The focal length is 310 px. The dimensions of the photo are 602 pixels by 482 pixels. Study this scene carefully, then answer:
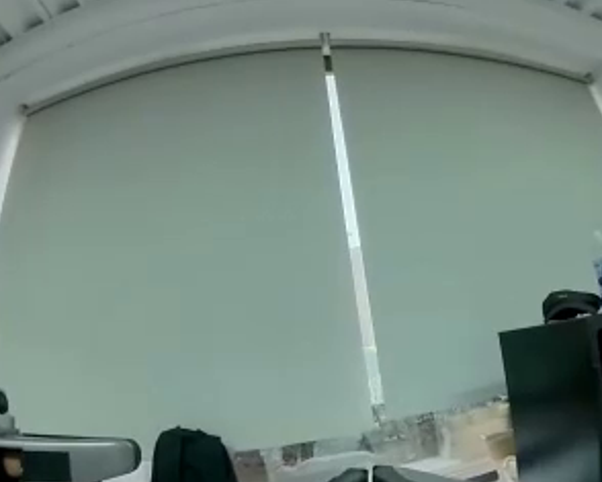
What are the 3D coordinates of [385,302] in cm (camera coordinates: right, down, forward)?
(30.5, 21.8, 106.9)

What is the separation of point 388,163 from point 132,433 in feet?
4.842

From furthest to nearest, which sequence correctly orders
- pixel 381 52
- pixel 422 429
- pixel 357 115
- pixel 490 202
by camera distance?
pixel 381 52
pixel 357 115
pixel 490 202
pixel 422 429

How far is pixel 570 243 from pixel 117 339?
78.32 inches

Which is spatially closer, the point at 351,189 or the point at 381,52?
the point at 351,189

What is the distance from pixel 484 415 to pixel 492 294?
662 millimetres

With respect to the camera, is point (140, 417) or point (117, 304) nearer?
point (140, 417)

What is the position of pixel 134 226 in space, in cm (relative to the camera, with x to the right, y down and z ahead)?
(-68.3, -7.6, 126.1)

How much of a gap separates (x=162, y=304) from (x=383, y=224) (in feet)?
2.936

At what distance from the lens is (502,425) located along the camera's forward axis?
3.637 feet

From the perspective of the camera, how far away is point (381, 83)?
1438mm

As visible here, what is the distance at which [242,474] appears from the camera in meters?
1.043

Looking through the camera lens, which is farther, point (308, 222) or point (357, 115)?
point (357, 115)

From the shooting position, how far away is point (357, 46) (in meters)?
1.523

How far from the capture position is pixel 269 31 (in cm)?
148.8

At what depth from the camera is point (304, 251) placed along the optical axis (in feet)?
3.855

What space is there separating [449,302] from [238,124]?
3.804 feet

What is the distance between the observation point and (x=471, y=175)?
123.6 centimetres

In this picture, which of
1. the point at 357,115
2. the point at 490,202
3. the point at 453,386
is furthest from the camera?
the point at 357,115

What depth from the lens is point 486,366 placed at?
950 millimetres

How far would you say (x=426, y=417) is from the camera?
3.514 feet

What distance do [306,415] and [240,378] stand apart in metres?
0.270

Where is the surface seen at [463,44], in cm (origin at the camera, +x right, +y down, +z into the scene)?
(82.3, -113.8, 147.7)
